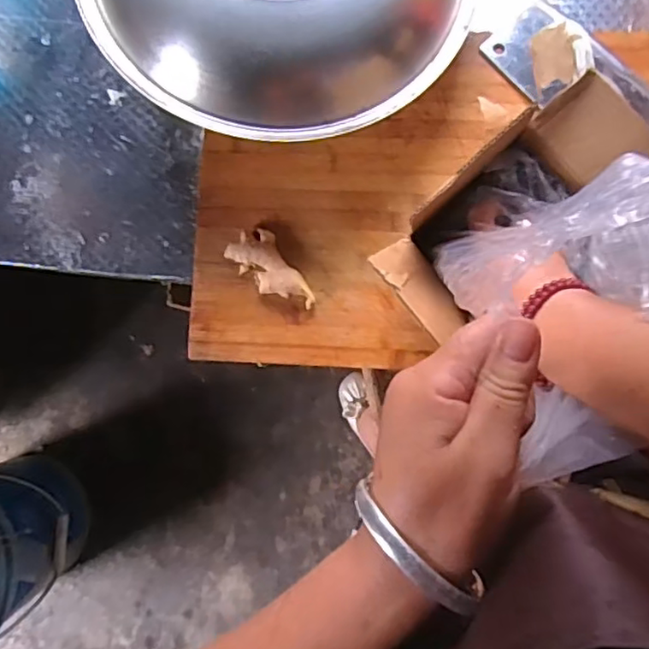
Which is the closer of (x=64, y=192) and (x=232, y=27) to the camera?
(x=232, y=27)

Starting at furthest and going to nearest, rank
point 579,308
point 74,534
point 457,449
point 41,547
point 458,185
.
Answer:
point 74,534
point 41,547
point 458,185
point 579,308
point 457,449

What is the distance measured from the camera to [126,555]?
4.425 feet

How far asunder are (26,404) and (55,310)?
0.693 feet

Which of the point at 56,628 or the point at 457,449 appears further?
the point at 56,628

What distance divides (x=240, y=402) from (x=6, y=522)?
18.31 inches

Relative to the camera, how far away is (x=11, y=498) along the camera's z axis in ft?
3.569

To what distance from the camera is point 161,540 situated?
1334mm

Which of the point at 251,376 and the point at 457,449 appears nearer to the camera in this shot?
the point at 457,449

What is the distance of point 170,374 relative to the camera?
4.447 feet

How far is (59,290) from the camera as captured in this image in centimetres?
133.4

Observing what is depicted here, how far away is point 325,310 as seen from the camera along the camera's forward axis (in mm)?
576

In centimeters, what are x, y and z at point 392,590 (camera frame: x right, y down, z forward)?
(2.7, 10.1, 24.7)

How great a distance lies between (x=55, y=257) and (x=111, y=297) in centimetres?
73.3

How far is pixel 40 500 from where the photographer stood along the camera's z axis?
45.52 inches

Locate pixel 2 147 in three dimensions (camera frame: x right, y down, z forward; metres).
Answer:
(-0.328, -0.183, 0.635)

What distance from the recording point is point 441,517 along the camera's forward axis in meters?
0.235

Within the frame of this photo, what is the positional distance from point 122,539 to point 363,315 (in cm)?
101.0

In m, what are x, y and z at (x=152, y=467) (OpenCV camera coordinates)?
(-0.358, 0.295, 1.362)

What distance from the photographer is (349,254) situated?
573 mm

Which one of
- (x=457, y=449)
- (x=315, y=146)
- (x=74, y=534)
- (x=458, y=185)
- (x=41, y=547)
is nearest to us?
(x=457, y=449)

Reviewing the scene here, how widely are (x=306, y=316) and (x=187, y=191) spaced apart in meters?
0.178

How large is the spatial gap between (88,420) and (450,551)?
1254mm
